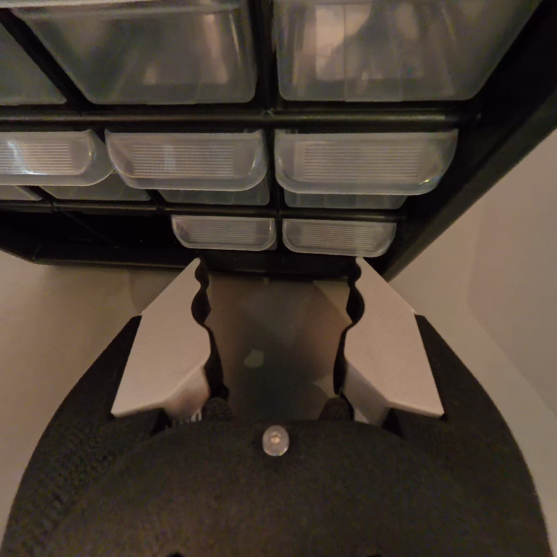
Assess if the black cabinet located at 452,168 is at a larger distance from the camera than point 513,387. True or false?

false

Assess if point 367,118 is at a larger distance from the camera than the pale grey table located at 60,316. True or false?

false

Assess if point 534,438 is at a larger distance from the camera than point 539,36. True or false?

true

